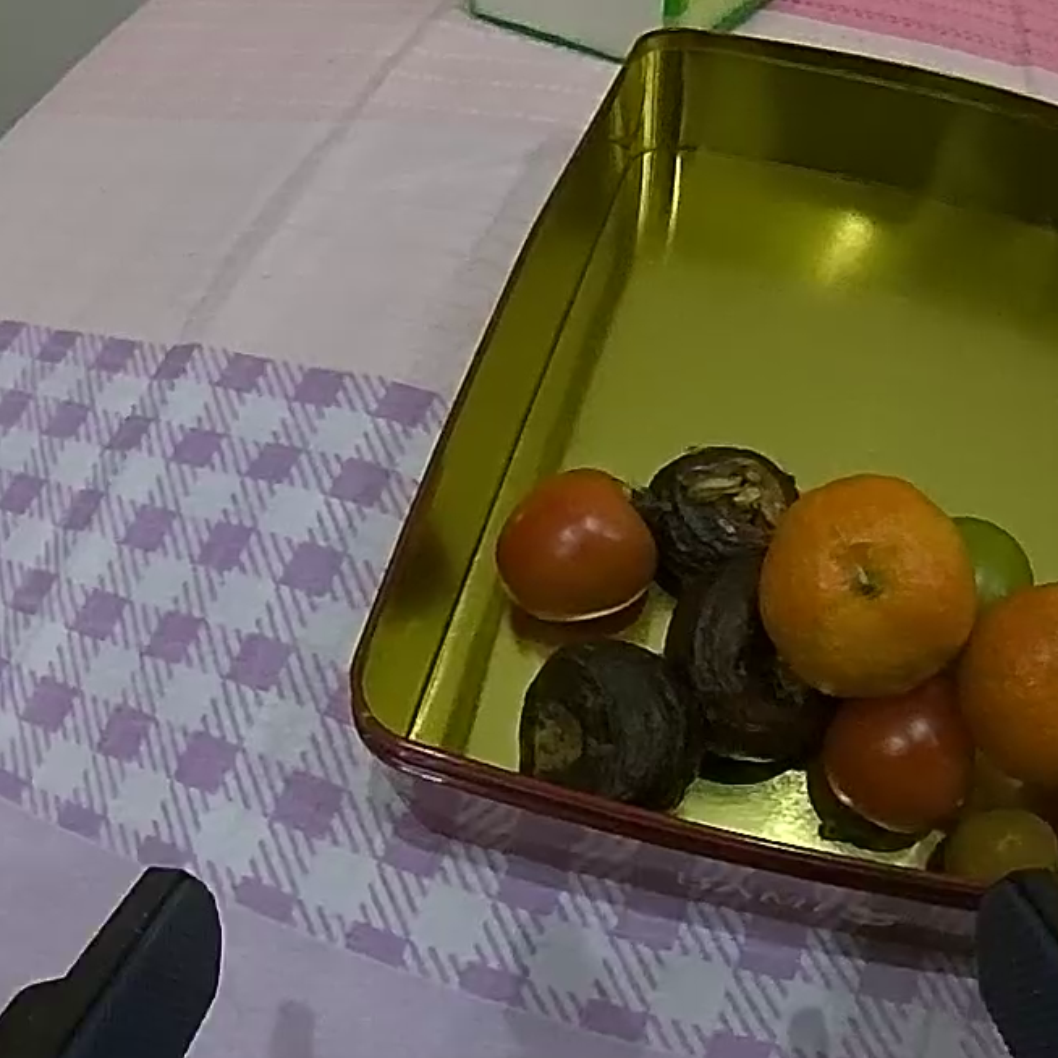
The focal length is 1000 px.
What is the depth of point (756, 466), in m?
0.224
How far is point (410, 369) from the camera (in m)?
0.265
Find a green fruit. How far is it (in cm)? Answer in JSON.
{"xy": [994, 842], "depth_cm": 18.1}
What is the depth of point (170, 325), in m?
0.279
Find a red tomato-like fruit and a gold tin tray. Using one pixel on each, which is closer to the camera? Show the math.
Red tomato-like fruit: at (571, 549), depth ~ 21.1 cm
Gold tin tray: at (814, 258), depth ~ 28.4 cm
Depths: 21.1 < 28.4
Answer: red tomato-like fruit
